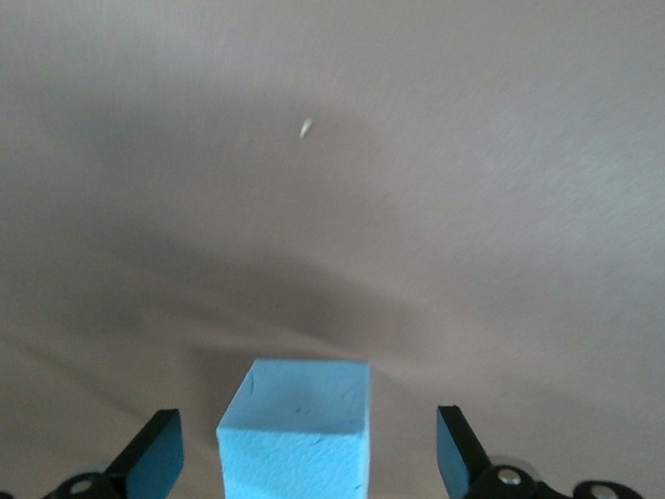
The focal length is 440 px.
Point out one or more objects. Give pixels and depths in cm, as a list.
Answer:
- blue block [297,444]: 16.3 cm

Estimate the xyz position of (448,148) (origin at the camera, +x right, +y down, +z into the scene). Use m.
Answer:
(0.051, -0.044, 0.191)

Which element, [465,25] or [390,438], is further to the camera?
[390,438]

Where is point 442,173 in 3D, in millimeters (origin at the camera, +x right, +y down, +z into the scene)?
(49, -34, 193)

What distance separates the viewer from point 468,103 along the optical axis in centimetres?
18.6

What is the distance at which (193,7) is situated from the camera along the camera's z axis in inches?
7.45

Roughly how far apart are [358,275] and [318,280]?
2.0 centimetres

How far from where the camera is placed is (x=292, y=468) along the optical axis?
0.543 ft

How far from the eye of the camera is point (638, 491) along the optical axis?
0.217 m

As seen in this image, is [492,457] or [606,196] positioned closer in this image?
[606,196]

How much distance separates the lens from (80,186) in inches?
8.37

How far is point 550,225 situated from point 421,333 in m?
0.077

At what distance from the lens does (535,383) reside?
0.690 ft

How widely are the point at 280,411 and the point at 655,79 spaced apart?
0.205 metres

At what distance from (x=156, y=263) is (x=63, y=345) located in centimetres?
7.5

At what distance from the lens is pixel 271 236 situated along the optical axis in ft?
0.683

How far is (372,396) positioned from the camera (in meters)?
0.221
